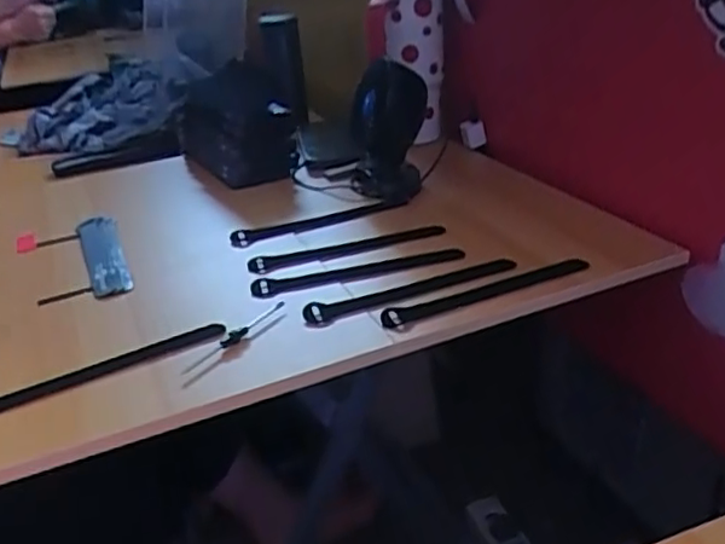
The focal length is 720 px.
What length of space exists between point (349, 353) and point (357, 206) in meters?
0.34

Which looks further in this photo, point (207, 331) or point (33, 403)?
point (207, 331)

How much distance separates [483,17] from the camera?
1.21 m

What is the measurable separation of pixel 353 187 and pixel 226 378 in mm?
448

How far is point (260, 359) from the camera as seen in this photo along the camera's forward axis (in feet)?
1.81

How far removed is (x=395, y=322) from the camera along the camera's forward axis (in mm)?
597

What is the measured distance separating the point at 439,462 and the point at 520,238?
52.3cm

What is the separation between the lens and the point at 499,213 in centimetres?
82.7

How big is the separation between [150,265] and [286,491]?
52.4 cm

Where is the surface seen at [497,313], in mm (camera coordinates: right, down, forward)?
(117, 36, 620)

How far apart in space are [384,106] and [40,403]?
597 millimetres

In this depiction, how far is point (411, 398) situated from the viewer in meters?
1.15

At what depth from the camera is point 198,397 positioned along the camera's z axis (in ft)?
1.68

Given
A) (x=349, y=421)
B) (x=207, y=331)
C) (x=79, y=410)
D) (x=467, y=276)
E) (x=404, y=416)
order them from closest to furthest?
(x=79, y=410) → (x=207, y=331) → (x=467, y=276) → (x=349, y=421) → (x=404, y=416)

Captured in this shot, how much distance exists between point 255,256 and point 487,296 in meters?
0.24

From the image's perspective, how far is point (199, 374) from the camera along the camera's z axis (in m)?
0.54

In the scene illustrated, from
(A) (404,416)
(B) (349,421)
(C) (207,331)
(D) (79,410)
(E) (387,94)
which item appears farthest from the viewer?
(A) (404,416)

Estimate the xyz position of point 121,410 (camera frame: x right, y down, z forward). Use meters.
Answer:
(-0.168, 0.097, 0.500)

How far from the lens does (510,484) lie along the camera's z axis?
119.4 cm

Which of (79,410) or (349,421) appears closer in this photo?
(79,410)

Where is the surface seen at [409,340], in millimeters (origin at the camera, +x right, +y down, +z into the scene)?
(37, 54, 569)

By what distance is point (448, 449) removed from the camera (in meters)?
1.19

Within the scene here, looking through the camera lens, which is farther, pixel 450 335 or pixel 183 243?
pixel 183 243
